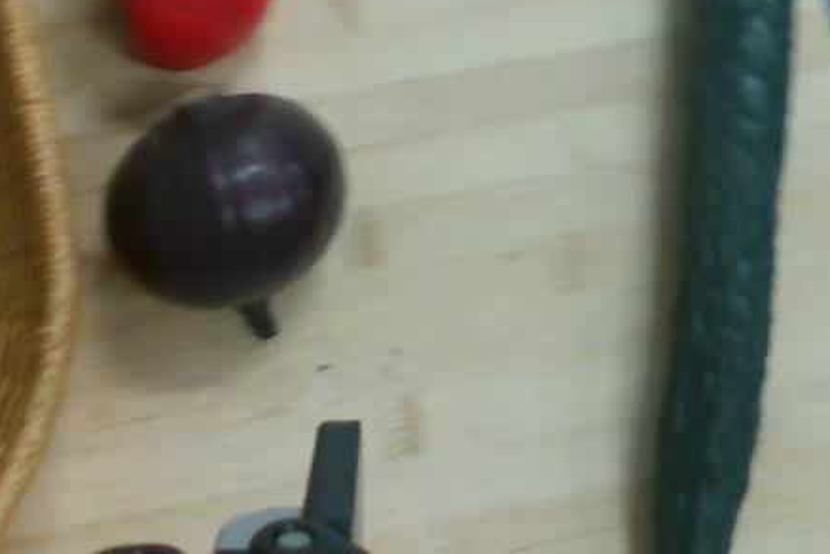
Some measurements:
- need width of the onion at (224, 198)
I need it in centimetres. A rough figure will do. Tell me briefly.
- The real-world width of the onion at (224, 198) is close to 7 cm.
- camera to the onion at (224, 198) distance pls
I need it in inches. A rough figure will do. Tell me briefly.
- The camera is separated from the onion at (224, 198) by 14 in.
